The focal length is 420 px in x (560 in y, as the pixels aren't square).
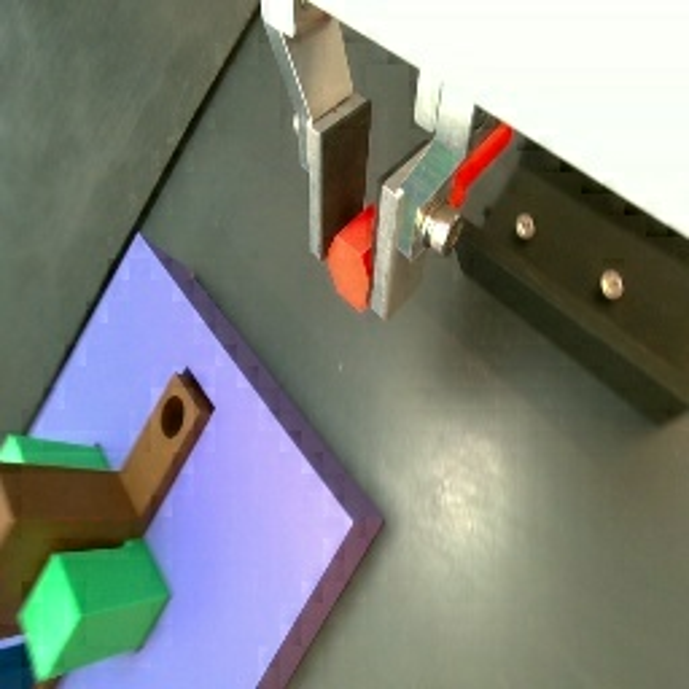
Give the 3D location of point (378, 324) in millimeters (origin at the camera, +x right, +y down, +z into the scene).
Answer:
(27, -11, 277)

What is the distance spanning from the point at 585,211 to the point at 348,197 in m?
0.156

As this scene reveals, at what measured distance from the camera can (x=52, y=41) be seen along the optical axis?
1.141 ft

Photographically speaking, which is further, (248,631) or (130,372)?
(130,372)

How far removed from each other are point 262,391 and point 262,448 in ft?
0.094

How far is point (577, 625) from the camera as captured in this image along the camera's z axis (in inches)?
7.97

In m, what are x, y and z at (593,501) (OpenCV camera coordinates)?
(0.129, 0.058, 0.210)

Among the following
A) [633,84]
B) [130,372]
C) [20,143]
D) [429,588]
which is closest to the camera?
[633,84]

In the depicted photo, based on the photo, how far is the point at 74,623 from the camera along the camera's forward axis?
7.55 inches

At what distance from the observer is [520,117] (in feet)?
0.227

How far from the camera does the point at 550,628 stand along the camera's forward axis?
207 mm

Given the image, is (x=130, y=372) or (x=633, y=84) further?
(x=130, y=372)

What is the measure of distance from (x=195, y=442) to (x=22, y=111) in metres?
0.282

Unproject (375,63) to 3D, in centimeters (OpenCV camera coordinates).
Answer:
(3.0, -16.3, 32.0)

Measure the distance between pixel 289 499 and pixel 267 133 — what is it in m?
0.237

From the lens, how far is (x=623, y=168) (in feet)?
0.200

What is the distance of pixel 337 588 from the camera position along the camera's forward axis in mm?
239

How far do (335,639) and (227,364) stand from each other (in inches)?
5.44

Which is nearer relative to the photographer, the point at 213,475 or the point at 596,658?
the point at 596,658

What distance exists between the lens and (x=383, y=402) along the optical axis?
0.869ft

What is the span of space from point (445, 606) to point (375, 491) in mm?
61

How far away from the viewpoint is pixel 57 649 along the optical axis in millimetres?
192

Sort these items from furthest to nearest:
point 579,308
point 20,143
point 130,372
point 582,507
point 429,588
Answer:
point 20,143
point 130,372
point 429,588
point 582,507
point 579,308
